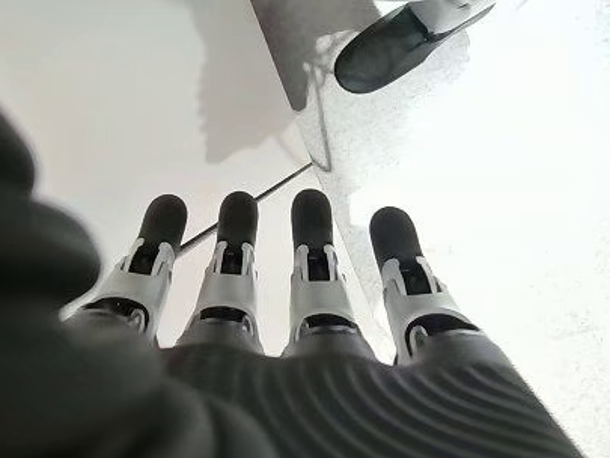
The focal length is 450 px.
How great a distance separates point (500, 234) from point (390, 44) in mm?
260

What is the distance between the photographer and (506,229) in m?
0.568

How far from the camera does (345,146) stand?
0.598 metres

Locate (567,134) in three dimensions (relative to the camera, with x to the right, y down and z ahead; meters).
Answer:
(0.279, -0.102, 0.522)

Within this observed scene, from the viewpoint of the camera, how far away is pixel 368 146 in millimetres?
589

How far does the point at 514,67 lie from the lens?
518 millimetres

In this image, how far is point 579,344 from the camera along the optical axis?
22.75 inches

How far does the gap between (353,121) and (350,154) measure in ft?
0.140

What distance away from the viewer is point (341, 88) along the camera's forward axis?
0.579m

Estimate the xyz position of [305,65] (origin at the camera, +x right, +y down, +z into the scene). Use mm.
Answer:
(-1, -213, 579)

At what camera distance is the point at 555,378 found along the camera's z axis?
1.963ft

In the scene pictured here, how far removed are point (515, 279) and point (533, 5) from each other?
1.004 feet

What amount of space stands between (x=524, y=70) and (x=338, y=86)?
20.4cm

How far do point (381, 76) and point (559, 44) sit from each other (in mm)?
178

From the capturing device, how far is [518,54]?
513mm

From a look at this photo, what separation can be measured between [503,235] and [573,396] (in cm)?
21.8

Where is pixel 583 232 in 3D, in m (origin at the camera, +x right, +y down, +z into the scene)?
(0.306, 0.003, 0.543)

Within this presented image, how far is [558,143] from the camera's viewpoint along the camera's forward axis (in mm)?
527
